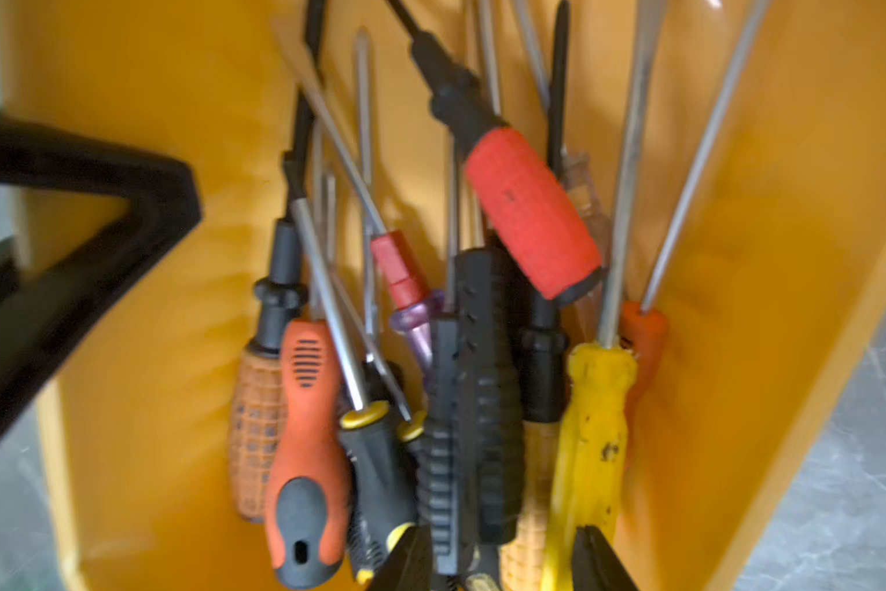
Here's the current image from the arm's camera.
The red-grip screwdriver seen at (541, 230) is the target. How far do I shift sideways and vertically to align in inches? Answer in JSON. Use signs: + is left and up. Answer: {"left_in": -0.5, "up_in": 2.6}
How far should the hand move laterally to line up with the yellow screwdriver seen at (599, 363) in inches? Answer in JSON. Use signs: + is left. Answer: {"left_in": -1.1}
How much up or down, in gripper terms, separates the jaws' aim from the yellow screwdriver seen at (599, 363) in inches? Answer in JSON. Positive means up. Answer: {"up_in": 1.4}
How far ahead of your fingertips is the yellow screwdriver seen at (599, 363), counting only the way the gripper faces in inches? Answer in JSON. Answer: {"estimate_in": 0.9}
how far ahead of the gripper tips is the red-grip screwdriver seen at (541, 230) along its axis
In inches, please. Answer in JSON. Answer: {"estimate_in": 1.2}
